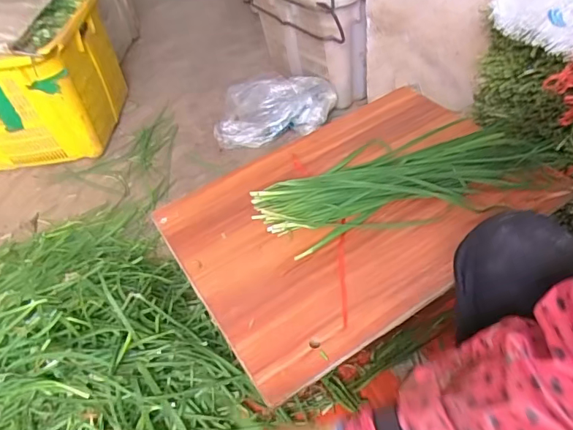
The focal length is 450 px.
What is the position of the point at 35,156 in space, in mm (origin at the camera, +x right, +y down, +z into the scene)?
(-834, -196, 1542)

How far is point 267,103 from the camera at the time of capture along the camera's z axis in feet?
4.432

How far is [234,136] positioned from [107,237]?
479 millimetres

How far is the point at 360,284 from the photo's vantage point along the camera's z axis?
605 millimetres

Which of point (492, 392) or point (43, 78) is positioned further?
point (43, 78)

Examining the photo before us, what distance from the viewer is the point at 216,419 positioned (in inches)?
30.36

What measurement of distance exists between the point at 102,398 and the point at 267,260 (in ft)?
1.171

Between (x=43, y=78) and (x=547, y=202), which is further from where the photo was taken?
(x=43, y=78)

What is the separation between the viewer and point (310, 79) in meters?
1.367

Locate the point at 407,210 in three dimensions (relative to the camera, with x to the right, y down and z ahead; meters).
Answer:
(0.184, -0.006, 0.685)

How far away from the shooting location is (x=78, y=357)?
75.3 centimetres

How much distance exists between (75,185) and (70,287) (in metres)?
0.607

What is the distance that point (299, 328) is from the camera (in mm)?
568

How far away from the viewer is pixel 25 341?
825mm

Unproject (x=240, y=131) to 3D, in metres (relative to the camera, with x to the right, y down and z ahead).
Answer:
(-0.143, -0.257, 1.414)

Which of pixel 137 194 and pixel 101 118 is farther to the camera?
pixel 101 118

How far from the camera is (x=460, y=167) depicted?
2.282ft

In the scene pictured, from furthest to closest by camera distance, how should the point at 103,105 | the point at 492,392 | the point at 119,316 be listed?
the point at 103,105, the point at 119,316, the point at 492,392

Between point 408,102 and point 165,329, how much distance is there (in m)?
0.639

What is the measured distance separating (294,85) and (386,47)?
0.286 m

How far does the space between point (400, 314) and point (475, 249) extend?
0.138 m

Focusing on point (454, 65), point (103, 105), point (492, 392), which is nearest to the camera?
point (492, 392)

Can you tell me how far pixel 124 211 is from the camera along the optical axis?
4.278 feet
